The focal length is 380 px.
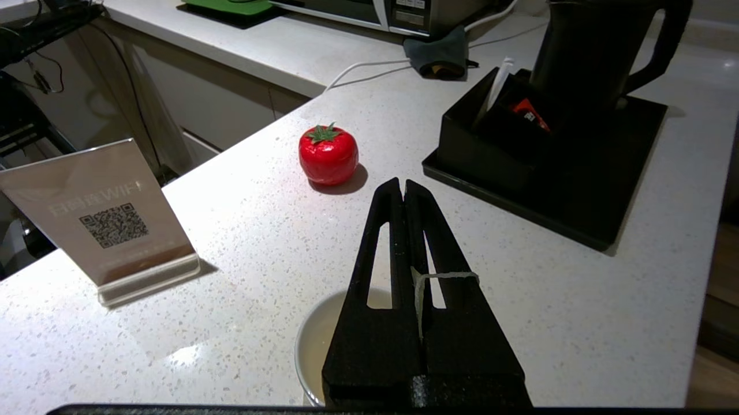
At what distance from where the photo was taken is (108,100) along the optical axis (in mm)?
1449

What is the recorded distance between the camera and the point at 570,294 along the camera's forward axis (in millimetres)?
371

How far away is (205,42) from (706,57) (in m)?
1.056

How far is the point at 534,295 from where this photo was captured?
1.221 feet

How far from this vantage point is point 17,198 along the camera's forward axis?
0.293 metres

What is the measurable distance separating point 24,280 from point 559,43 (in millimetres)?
697

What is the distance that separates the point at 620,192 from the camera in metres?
0.464

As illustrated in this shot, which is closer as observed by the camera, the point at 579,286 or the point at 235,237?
the point at 579,286

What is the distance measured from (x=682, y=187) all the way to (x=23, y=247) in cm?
171.9

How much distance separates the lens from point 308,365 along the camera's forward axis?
23.8 centimetres

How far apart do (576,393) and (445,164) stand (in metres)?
0.285

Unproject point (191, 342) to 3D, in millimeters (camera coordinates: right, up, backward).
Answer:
(-167, -120, -344)

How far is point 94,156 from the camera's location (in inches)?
11.83

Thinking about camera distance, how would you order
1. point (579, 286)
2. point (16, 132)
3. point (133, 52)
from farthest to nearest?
point (133, 52) > point (16, 132) > point (579, 286)

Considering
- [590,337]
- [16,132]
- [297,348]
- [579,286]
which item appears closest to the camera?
[297,348]

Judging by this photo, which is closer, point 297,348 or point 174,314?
point 297,348

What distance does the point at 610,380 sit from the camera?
312mm

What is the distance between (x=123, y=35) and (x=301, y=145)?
3.472ft

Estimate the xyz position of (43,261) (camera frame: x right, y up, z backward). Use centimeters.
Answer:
(-36.6, -5.4, -41.3)

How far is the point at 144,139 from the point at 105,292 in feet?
4.768

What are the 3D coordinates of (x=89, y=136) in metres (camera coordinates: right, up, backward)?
(-1.102, 0.298, -1.449)

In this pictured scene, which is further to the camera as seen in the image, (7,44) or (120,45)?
(120,45)

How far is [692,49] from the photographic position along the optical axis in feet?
2.502
